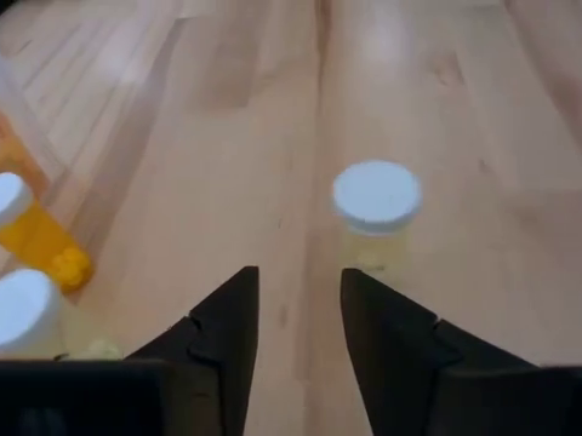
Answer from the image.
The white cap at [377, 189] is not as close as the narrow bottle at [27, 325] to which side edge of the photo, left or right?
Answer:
left
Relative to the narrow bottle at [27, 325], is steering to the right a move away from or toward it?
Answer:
away from
